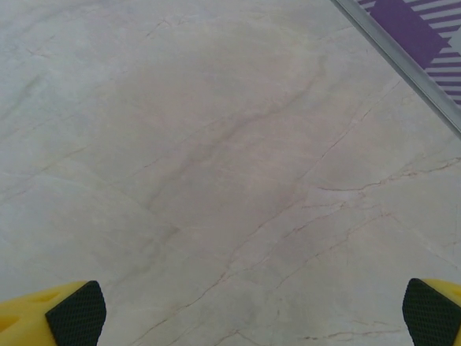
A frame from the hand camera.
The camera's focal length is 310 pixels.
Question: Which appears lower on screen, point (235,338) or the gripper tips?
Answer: point (235,338)

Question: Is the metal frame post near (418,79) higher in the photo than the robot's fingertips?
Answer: yes

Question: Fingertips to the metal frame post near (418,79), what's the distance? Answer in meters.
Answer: about 0.237 meters

